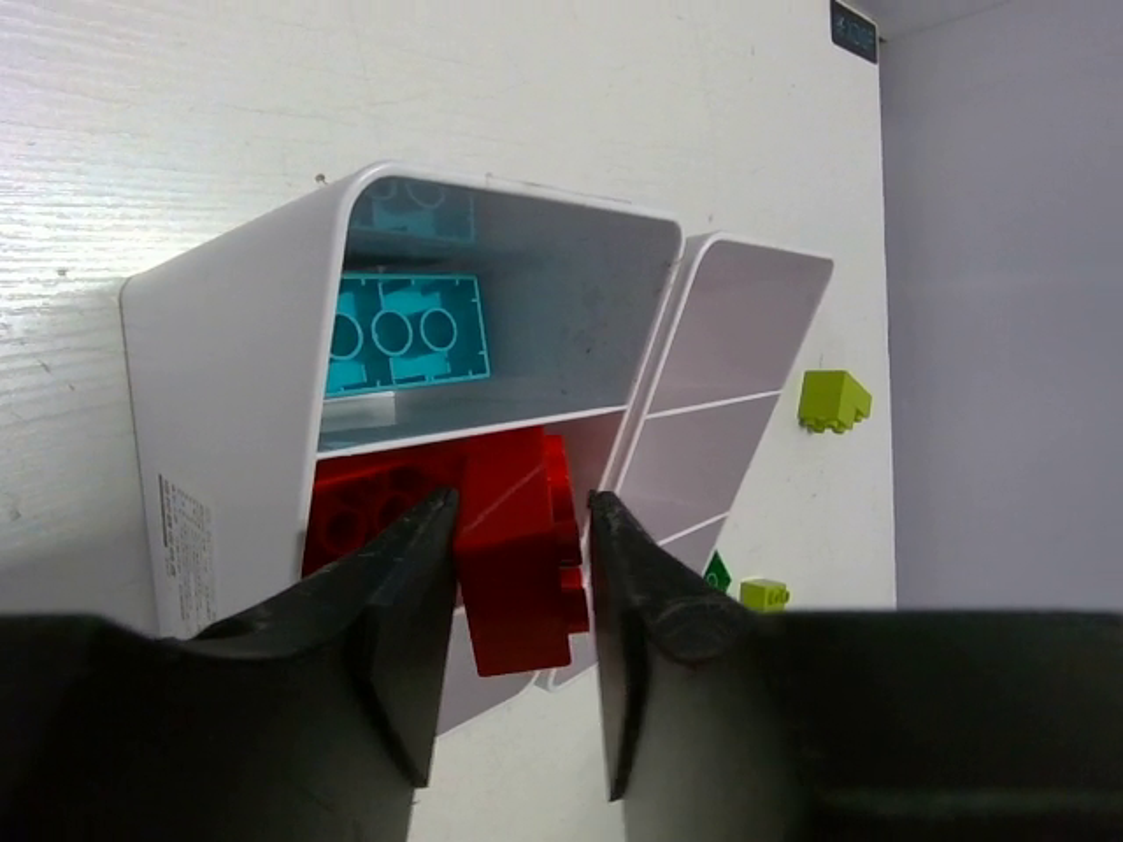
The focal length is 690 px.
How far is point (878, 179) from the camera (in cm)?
64.4
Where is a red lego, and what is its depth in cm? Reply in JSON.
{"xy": [516, 544], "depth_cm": 12.6}
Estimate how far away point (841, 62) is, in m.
0.569
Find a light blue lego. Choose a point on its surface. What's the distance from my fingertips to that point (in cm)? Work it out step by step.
Where the fingertips would meet: at (523, 505), depth ≈ 14.9 cm
Light blue lego: at (407, 332), depth ≈ 19.5 cm
Forward = object depth - fingertip depth = 19.5 - 14.9 = 4.6 cm
Right of the fingertips ≈ -3.4 cm
Down from the fingertips ≈ -4.4 cm
Distance = sqrt(forward^2 + right^2 + down^2) = sqrt(4.6^2 + (-3.4)^2 + (-4.4)^2) = 7.2 cm
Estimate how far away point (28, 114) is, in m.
0.183
